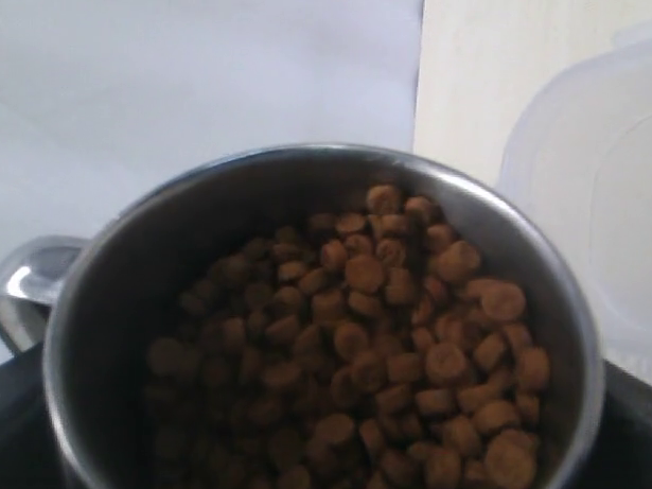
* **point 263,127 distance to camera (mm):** 434
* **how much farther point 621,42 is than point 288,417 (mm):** 246
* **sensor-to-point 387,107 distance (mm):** 499
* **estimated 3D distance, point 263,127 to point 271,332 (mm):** 364
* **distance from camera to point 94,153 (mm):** 368
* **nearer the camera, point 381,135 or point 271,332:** point 271,332
